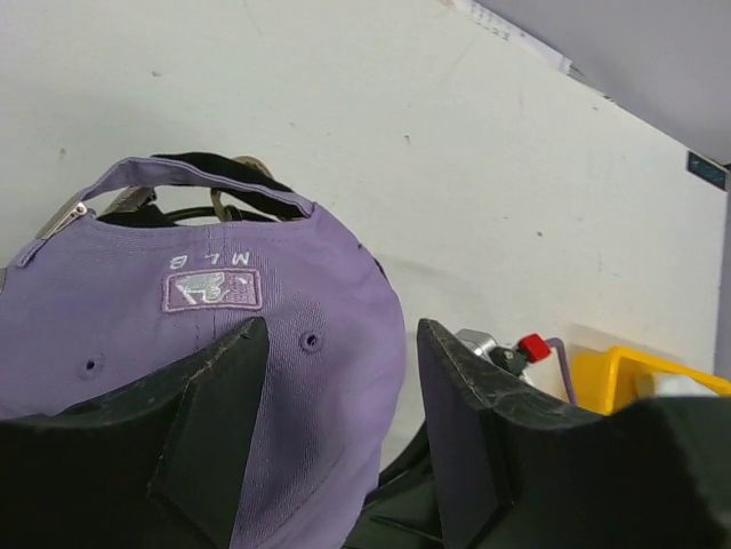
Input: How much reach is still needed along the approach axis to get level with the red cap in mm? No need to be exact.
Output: Something like 80 mm.
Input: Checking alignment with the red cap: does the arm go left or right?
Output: Pretty sure it's right.
